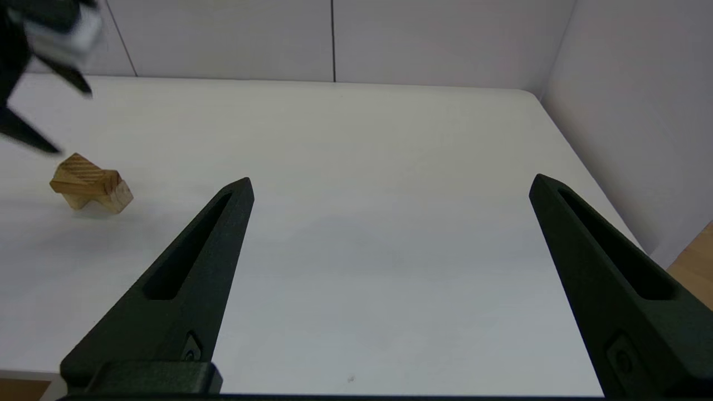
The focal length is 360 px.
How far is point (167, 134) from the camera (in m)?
0.538
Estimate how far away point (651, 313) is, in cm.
7.1
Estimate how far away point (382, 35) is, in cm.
59.8
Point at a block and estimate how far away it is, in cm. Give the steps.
Pixel: (89, 184)
Edge pixels: (55, 172), (127, 204)
Apparent size = sqrt((127 - 55)**2 + (204 - 172)**2) = 79 px
True size ~ 8.3 cm
Distance = focal length * true size / apparent size = 360 * 8.3 / 79 = 37.8 cm
